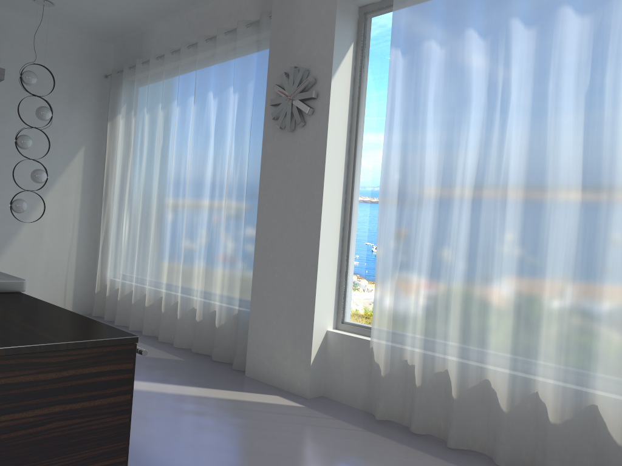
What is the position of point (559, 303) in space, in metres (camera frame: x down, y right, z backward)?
(0.37, 1.30, -2.82)

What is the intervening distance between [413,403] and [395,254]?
952 millimetres

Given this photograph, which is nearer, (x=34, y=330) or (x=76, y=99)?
(x=34, y=330)

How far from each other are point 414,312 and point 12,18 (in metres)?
5.71

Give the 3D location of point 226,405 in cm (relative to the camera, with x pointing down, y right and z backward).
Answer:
(118, -58, -370)

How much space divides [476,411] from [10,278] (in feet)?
8.42

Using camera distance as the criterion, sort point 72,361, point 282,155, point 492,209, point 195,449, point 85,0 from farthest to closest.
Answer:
point 85,0 → point 282,155 → point 492,209 → point 195,449 → point 72,361

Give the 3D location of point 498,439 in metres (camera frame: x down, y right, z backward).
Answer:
(1.15, 1.04, -2.99)

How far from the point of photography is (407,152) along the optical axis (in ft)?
11.7

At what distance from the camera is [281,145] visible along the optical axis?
4.35m

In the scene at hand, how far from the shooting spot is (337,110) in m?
4.06

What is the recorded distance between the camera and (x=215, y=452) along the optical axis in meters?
2.89

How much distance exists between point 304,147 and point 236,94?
1136 millimetres

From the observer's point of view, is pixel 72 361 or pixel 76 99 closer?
pixel 72 361

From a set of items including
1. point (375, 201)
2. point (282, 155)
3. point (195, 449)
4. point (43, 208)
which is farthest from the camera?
point (43, 208)

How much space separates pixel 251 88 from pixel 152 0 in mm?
1676

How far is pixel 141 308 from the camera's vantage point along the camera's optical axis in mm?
5980

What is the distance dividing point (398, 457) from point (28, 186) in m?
5.39

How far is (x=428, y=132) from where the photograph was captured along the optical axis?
11.4 ft

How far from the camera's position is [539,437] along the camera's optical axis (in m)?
2.88

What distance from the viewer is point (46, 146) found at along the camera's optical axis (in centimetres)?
647

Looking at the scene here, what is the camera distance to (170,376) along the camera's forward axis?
431 centimetres

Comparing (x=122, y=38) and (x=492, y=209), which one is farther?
(x=122, y=38)
